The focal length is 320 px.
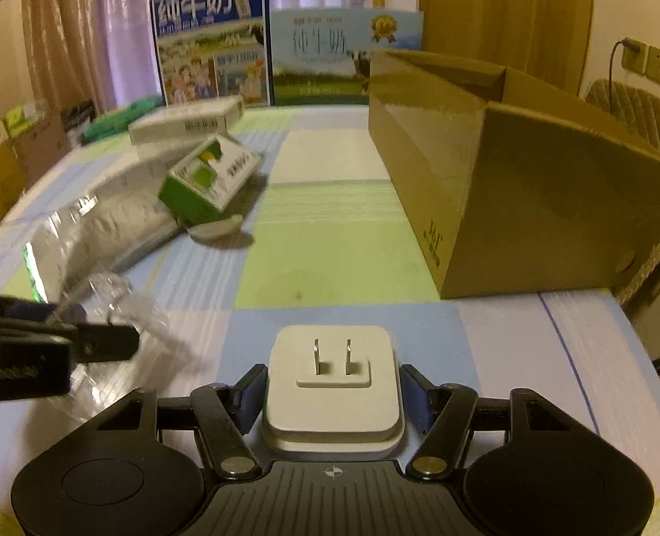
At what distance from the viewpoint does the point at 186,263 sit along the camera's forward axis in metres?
0.244

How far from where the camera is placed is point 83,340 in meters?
0.098

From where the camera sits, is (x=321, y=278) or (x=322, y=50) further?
(x=322, y=50)

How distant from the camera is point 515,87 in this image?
1.189ft

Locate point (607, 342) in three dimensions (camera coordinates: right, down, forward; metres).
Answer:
(0.205, 0.051, 0.172)

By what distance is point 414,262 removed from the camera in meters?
0.239

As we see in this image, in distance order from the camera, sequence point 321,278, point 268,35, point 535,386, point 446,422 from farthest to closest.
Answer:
point 268,35 → point 321,278 → point 535,386 → point 446,422

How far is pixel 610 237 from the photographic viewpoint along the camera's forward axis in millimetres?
175

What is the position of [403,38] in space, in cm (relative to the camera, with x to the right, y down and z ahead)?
(12.9, -41.6, 47.2)

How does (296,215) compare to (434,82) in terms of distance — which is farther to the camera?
(296,215)

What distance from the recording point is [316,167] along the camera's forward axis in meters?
0.364

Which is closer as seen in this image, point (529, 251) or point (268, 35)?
point (529, 251)

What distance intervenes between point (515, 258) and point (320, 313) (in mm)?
131

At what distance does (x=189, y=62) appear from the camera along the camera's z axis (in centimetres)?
48.9

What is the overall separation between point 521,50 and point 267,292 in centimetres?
84.1

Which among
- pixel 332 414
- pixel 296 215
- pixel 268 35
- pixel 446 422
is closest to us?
pixel 446 422

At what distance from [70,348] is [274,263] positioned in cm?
16.7

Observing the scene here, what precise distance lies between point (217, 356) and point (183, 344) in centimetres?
2.6

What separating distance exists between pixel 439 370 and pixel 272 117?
502 millimetres

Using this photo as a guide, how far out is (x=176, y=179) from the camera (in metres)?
0.234

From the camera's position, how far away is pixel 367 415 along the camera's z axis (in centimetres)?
10.7

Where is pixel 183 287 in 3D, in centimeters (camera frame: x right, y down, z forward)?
(-10.7, 1.3, 22.2)

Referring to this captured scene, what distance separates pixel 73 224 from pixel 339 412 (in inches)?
9.74
